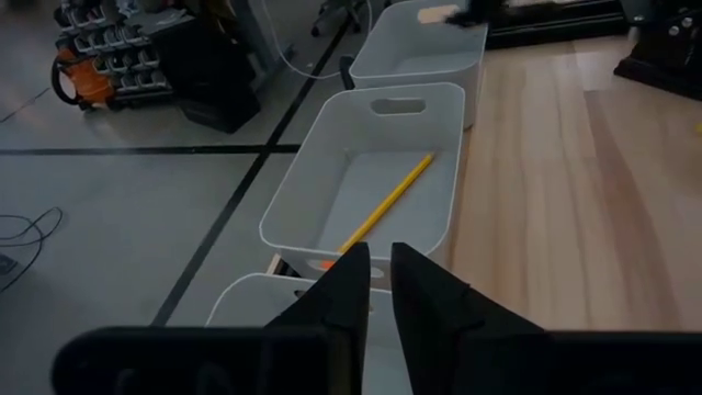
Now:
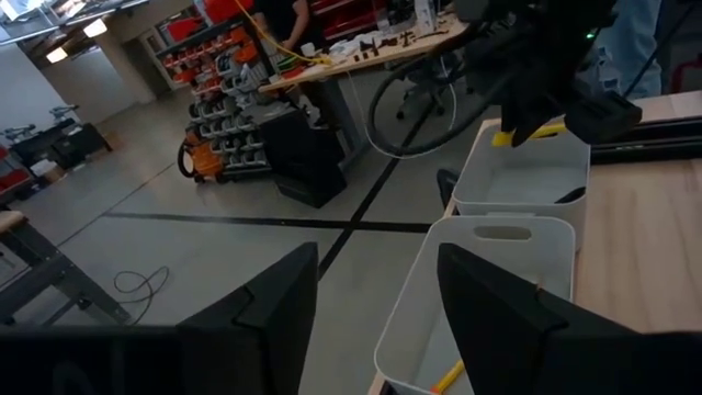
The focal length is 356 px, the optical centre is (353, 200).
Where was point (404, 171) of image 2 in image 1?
[320, 92]
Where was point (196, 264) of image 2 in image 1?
[95, 202]
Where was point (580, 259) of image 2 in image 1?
[472, 133]
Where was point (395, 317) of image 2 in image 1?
[283, 189]
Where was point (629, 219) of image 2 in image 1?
[517, 96]
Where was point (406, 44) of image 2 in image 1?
out of view
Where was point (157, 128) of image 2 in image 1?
[16, 44]
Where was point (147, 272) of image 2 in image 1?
[33, 215]
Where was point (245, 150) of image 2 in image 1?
[138, 70]
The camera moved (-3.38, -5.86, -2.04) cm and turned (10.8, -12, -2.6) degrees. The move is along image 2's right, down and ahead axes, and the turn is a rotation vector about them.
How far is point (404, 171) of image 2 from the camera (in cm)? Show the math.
In image 1: (320, 92)
Lens distortion: small
With the camera's turn undone = (320, 92) rotated by (-10.8, 12, 2.6) degrees = (398, 162)
Parallax in y = 162 − 171 = -9 px, too small to triangulate
Depth ≈ 231.1 cm
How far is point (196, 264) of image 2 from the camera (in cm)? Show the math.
In image 1: (95, 202)
Lens distortion: small
With the camera's turn undone = (95, 202) rotated by (-10.8, 12, 2.6) degrees = (191, 257)
Parallax in y = 257 − 264 = -7 px, too small to triangulate
Depth ≈ 232.6 cm
